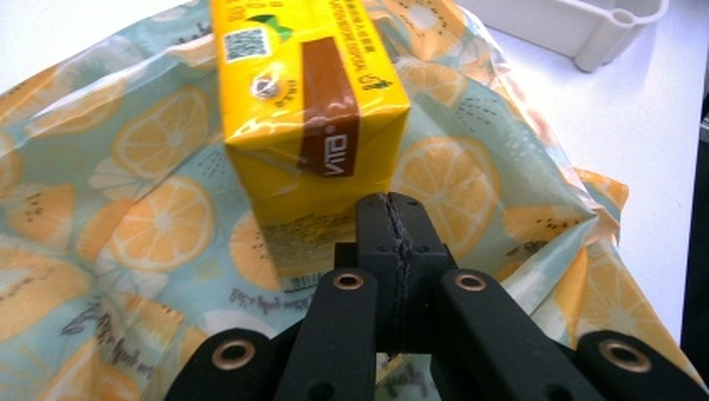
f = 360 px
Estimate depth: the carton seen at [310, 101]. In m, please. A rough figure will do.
0.08 meters
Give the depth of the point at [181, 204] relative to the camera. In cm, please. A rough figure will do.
18 centimeters
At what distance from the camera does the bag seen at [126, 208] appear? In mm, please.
174 millimeters
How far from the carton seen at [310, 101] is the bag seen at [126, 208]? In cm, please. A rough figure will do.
14 centimeters
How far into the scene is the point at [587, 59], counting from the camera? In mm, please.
237 millimeters
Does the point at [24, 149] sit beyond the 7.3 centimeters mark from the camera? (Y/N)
Y
